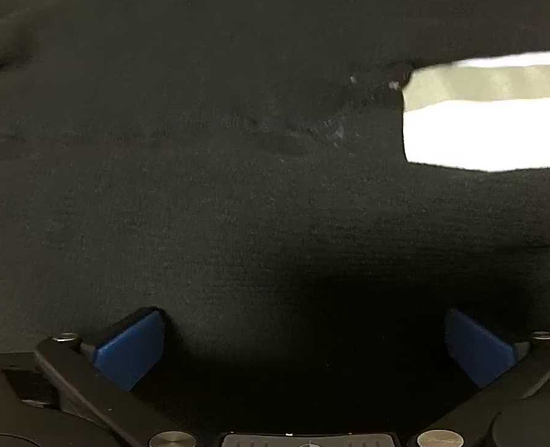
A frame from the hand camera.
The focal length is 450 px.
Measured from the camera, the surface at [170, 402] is 13.5 centimetres away.
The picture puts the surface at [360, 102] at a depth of 17.6 centimetres.
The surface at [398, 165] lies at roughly 16.1 centimetres from the camera.
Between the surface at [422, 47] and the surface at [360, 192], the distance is 8.2 centimetres.
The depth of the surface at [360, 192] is 15.6 centimetres.
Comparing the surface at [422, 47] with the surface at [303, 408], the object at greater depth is the surface at [422, 47].
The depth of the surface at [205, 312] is 14.6 centimetres.
